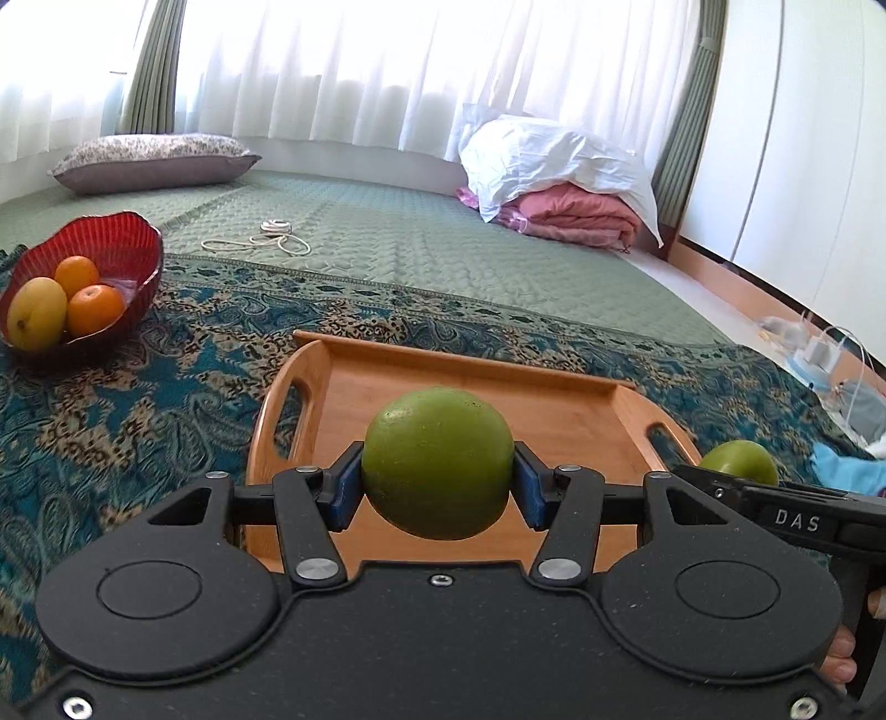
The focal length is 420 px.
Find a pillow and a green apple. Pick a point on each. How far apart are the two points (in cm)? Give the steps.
Pillow: pixel (155, 161), depth ≈ 88.6 cm
Green apple: pixel (438, 463), depth ≈ 11.6 cm
Offset across the image ≈ 99.5 cm
Depth offset = 88.6 - 11.6 = 77.0 cm
Distance = sqrt(offset across the image^2 + depth offset^2) = sqrt(99.5^2 + 77.0^2) = 125.8 cm
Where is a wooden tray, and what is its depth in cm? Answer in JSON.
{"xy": [554, 410], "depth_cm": 39.6}
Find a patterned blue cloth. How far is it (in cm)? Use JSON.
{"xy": [139, 399], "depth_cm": 27.2}
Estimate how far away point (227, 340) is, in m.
0.372
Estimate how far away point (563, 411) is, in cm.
40.1
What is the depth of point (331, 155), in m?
1.450
